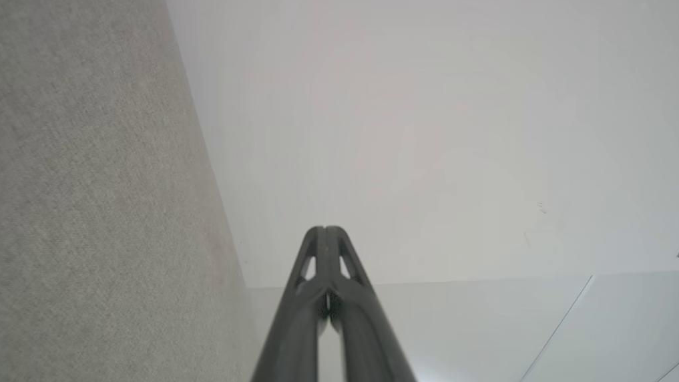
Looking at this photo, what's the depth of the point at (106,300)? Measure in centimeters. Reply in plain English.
The camera is separated from the point at (106,300) by 18.9cm.

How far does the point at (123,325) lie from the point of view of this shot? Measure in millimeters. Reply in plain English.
Measured from the camera, the point at (123,325) is 201mm away.

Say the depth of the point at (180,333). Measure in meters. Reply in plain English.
The distance between the lens and the point at (180,333) is 0.265m.

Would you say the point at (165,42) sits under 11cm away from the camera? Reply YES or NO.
NO

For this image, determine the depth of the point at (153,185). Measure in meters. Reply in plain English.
Along the camera's viewing axis, the point at (153,185) is 0.241m out.

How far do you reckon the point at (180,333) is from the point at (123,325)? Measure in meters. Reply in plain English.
From the point at (180,333) to the point at (123,325) it is 0.072m.

